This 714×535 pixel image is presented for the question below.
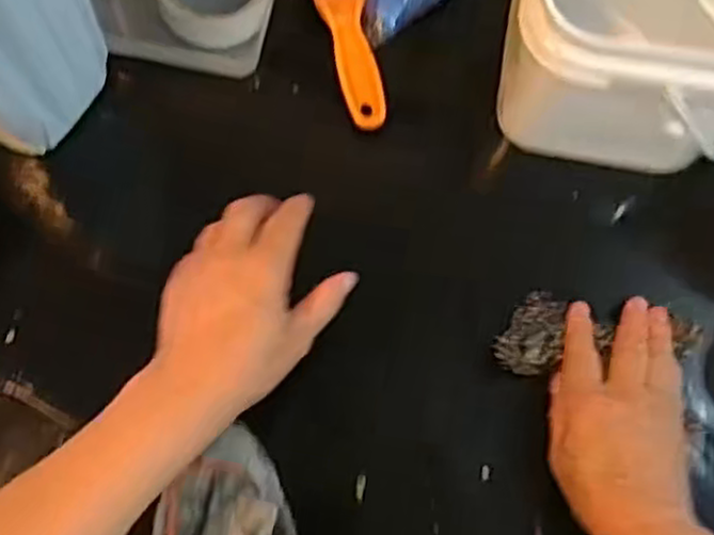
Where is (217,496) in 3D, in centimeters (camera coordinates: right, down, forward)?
(-8.2, 13.4, 45.0)

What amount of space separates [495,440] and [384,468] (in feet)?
0.25

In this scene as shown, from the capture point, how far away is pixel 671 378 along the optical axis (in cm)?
52.2

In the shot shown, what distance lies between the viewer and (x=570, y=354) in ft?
1.72

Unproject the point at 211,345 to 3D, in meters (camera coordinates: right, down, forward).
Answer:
(-0.079, 0.043, 0.420)

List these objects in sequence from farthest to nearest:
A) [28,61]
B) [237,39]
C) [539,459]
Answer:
1. [237,39]
2. [539,459]
3. [28,61]

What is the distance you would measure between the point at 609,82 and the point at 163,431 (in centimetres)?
33.2

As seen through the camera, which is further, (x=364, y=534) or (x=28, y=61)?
(x=364, y=534)

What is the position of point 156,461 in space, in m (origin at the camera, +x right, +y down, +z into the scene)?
(-0.101, 0.098, 0.383)

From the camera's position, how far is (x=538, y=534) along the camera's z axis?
20.20 inches

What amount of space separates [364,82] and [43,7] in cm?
23.7

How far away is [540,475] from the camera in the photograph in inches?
20.45

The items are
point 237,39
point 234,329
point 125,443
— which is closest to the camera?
point 125,443

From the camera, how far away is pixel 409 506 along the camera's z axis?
1.725 feet

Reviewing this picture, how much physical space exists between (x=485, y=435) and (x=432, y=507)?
5.9cm

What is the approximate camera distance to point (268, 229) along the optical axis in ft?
1.49

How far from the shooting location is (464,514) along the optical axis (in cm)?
51.9

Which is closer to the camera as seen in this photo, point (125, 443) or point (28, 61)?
point (125, 443)

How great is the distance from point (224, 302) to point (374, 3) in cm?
30.0

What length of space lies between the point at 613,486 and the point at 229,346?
23.4cm

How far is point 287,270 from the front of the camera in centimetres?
44.7

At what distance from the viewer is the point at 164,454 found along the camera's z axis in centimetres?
38.6

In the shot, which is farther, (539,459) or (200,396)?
(539,459)
